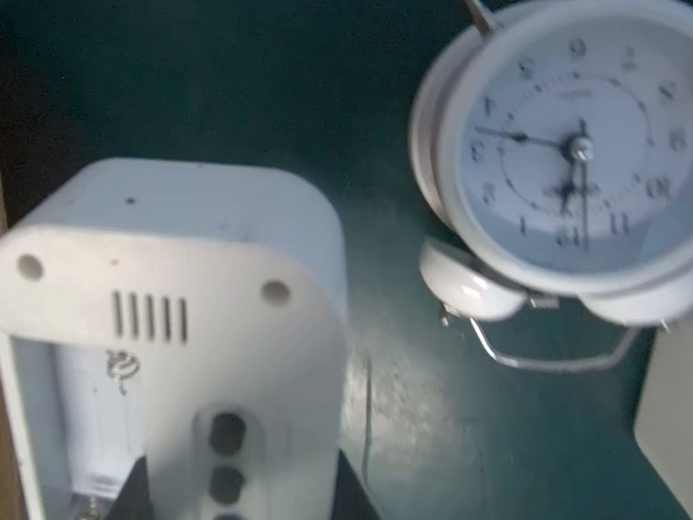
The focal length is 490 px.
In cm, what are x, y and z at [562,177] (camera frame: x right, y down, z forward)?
(5.8, -2.3, 15.8)

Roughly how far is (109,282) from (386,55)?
15.6 centimetres

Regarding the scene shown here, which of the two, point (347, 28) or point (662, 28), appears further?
point (347, 28)

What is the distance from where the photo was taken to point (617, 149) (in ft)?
0.511

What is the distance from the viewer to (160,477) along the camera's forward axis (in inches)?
2.88

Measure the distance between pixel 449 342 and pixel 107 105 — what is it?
6.72 inches

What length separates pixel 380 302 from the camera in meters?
0.211

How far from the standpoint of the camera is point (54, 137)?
0.640ft

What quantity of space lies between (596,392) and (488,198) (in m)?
0.101

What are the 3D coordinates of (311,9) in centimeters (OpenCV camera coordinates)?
(-1.4, -9.0, 18.6)

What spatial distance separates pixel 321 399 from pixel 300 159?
14.1cm

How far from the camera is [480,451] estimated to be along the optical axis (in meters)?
0.224

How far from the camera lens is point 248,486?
0.245 feet

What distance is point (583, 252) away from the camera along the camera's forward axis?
6.29 inches

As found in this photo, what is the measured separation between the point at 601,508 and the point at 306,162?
170 mm

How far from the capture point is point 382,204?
202 mm

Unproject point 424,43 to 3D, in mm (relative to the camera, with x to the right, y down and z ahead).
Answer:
(27, -75, 189)

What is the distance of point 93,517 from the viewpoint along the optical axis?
0.089m

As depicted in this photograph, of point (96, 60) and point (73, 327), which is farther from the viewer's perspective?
point (96, 60)

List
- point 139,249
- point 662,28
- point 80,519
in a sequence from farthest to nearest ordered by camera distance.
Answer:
point 662,28
point 80,519
point 139,249

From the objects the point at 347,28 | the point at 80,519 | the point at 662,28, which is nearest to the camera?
the point at 80,519

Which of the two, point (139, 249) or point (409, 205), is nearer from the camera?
point (139, 249)

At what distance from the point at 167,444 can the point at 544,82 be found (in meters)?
0.134
